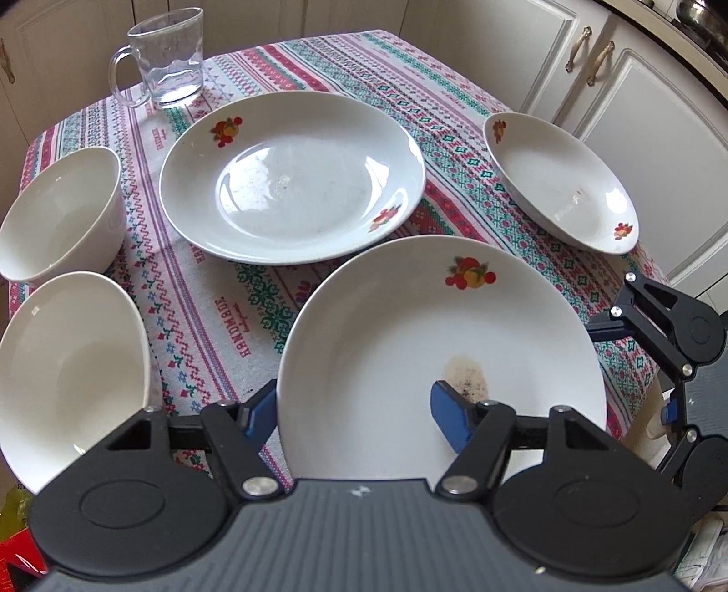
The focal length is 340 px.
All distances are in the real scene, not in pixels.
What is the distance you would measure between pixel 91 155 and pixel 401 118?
277 millimetres

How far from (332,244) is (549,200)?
0.213 meters

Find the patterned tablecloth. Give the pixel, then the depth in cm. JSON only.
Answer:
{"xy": [214, 319], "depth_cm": 18.4}

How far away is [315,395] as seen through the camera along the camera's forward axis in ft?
0.470

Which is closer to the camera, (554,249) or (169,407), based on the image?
(169,407)

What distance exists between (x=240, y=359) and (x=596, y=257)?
30.1 centimetres

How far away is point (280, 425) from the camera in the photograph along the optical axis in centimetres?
12.5

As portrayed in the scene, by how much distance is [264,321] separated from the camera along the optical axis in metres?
0.188

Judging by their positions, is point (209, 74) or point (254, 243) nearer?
point (254, 243)

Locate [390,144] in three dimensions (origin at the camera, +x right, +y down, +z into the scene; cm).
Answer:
(2.3, -12.5, 23.8)

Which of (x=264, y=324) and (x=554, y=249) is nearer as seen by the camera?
(x=264, y=324)

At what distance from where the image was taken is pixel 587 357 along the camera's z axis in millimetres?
157

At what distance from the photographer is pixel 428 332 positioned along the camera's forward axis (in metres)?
0.175

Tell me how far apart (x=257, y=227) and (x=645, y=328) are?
0.843 ft

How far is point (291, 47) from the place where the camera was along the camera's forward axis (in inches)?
13.93

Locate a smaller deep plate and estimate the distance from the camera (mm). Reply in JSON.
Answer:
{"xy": [560, 182], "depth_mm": 286}

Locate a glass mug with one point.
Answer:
(164, 59)

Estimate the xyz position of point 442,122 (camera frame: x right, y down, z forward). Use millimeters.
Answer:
(83, -188, 303)

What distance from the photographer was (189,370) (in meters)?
0.169

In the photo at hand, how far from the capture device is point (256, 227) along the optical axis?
213mm

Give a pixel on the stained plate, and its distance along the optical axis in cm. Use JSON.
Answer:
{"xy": [437, 355], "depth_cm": 17.2}
